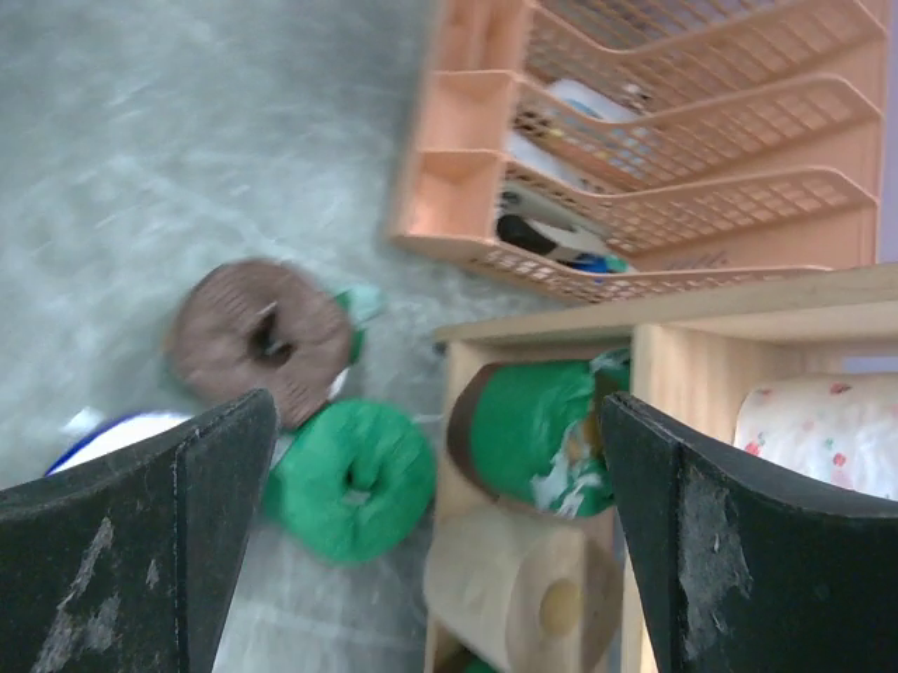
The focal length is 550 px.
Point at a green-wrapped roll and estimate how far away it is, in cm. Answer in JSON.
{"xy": [532, 435], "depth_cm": 37.5}
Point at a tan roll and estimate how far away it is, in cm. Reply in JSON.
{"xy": [512, 603], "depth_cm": 36.2}
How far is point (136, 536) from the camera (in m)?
0.08
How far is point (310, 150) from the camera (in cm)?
49.3
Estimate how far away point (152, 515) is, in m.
0.09
